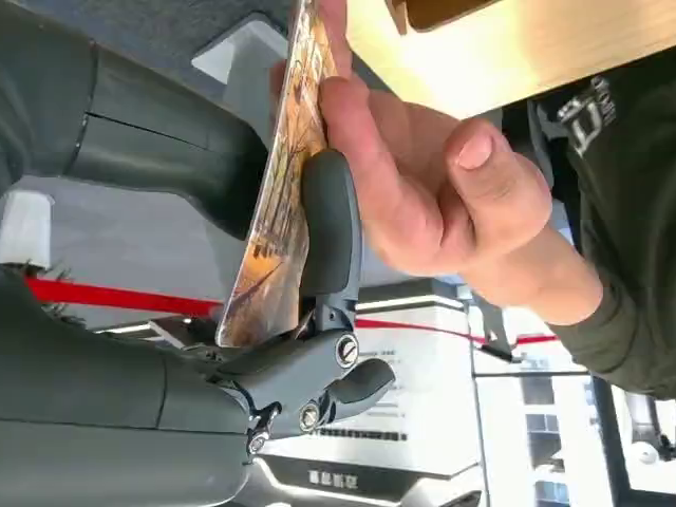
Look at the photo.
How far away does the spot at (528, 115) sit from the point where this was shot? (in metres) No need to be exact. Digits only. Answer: 0.9
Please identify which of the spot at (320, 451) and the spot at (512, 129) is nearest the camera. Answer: spot at (512, 129)
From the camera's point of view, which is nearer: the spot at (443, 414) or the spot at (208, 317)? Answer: spot at (208, 317)
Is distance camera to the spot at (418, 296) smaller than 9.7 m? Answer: Yes
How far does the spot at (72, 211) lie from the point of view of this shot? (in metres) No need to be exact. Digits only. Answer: 2.8
